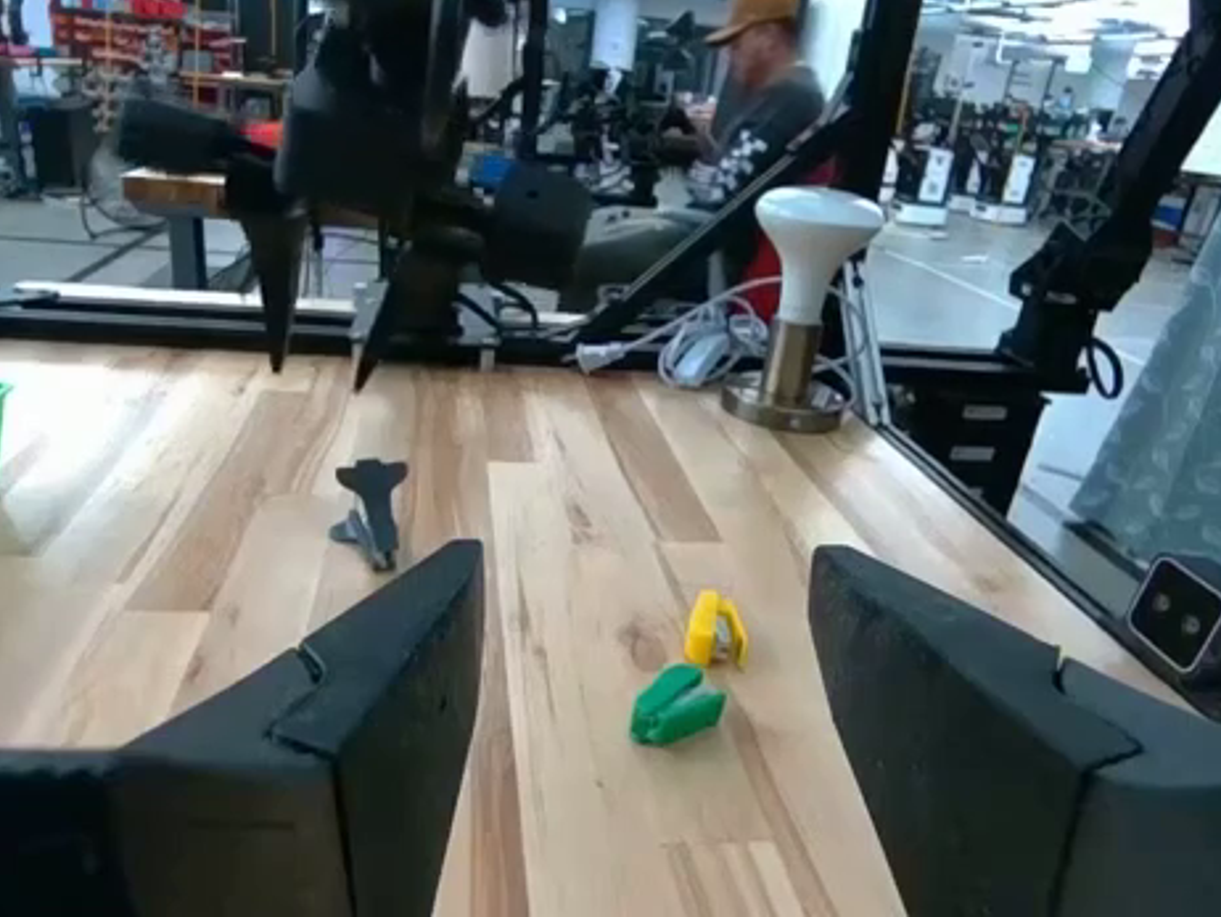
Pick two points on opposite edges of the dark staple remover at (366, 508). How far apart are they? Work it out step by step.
Real size ≈ 5.2 cm
Endpoints: (362, 554), (371, 457)
Apparent size = sqrt((371 - 362)^2 + (554 - 457)^2) = 97 px
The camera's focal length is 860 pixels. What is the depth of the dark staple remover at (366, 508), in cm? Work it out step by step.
Distance from the camera = focal length * real size / apparent size = 860 * 5.2 / 97 = 46.1 cm
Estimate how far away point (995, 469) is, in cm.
94.8
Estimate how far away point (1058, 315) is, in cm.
89.4
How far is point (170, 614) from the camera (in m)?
0.385
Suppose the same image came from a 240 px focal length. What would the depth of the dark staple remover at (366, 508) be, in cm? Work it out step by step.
Distance from the camera = focal length * real size / apparent size = 240 * 5.2 / 97 = 12.9 cm
